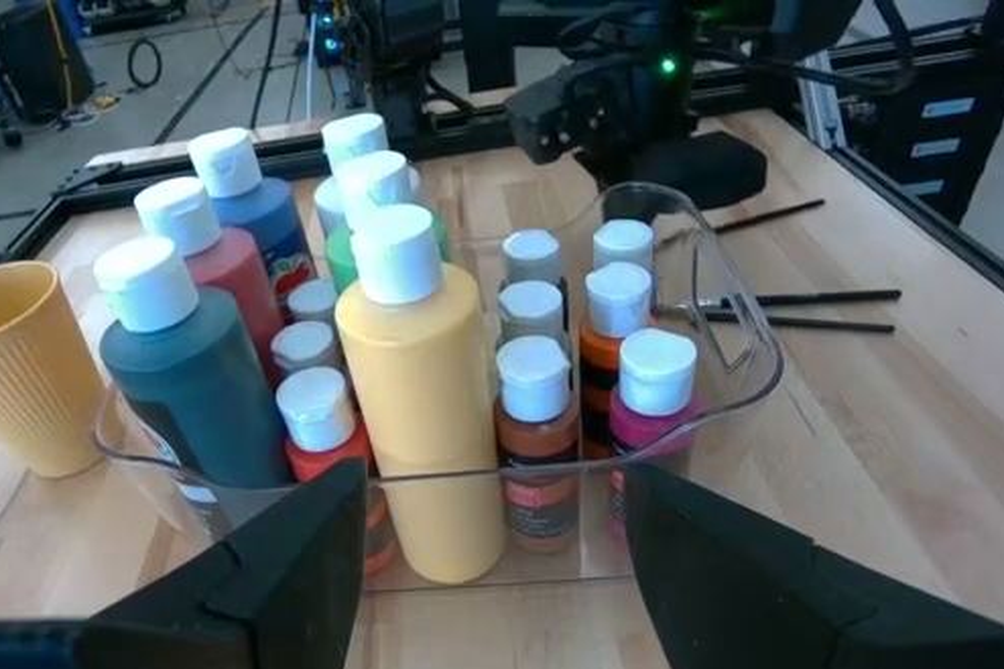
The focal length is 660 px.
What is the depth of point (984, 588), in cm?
25.8
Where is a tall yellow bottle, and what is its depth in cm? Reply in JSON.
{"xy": [411, 326], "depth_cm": 20.6}
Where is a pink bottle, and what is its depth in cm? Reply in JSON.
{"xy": [175, 210], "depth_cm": 24.8}
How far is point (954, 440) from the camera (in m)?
0.313
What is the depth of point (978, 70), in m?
0.629
